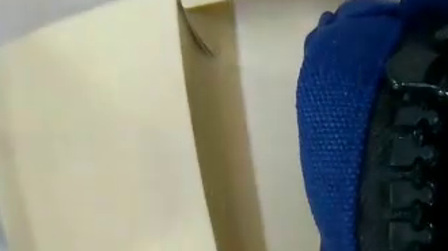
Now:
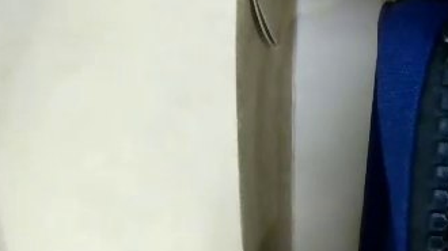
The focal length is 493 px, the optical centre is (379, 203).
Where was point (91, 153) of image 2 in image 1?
[97, 154]
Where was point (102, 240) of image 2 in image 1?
[112, 219]
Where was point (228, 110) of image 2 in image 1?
[183, 103]
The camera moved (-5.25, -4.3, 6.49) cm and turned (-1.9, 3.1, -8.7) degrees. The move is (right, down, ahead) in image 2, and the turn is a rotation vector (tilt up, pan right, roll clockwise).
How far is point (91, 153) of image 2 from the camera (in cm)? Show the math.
Match in image 1: (97, 154)
Lens distortion: too large to triangulate
Depth ~ 18.9 cm
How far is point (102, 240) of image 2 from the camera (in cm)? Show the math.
Match in image 1: (112, 219)
Lens distortion: too large to triangulate
Depth ~ 20.4 cm
